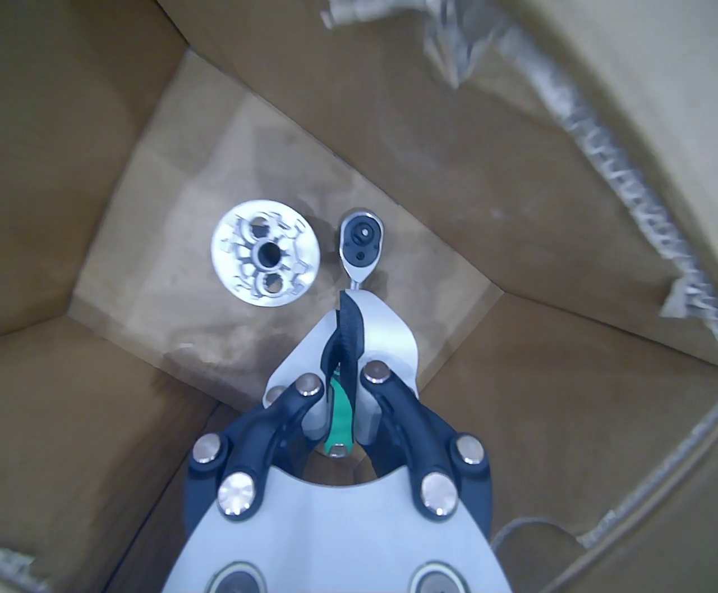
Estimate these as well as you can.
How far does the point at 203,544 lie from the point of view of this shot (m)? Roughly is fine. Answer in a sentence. Seen from the camera, the point at 203,544 lies at a depth of 0.06 meters.
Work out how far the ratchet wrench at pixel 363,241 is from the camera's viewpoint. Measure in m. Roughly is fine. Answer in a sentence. The ratchet wrench at pixel 363,241 lies at roughly 0.17 meters from the camera.
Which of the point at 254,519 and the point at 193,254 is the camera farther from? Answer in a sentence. Of the point at 254,519 and the point at 193,254, the one sitting further away is the point at 193,254.
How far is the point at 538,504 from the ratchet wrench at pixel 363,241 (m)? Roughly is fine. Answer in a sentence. The actual distance between the point at 538,504 and the ratchet wrench at pixel 363,241 is close to 0.16 meters.
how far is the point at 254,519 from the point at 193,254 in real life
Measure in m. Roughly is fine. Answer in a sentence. Going straight from the point at 193,254 to the point at 254,519 covers 0.19 meters.
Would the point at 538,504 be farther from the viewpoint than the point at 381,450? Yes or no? Yes.
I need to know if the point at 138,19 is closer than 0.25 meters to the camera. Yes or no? Yes.
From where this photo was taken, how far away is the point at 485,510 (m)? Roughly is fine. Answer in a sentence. Relative to the camera, the point at 485,510 sits at a depth of 0.07 meters.
